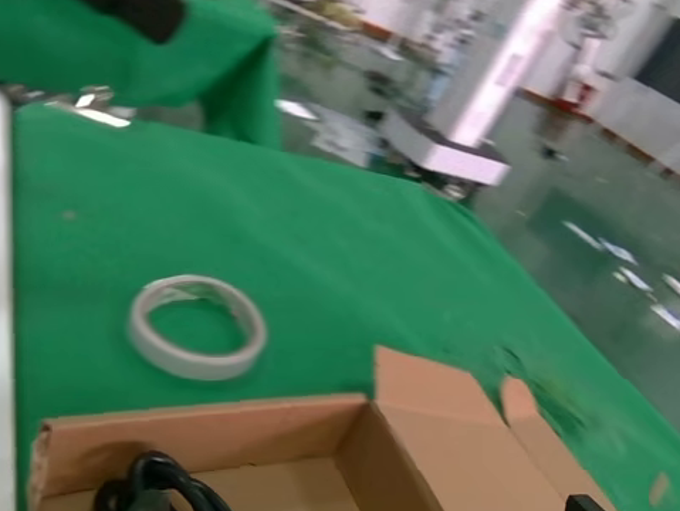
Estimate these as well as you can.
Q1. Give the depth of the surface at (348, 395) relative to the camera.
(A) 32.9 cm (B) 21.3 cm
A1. A

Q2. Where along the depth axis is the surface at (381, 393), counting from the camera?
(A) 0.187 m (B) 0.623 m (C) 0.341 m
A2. C

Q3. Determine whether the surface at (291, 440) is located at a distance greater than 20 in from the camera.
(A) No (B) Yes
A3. A

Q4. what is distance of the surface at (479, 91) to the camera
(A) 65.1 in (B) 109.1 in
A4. B

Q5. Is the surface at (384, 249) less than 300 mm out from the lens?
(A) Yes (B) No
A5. B

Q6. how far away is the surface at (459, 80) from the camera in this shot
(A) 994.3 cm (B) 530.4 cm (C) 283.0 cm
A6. C

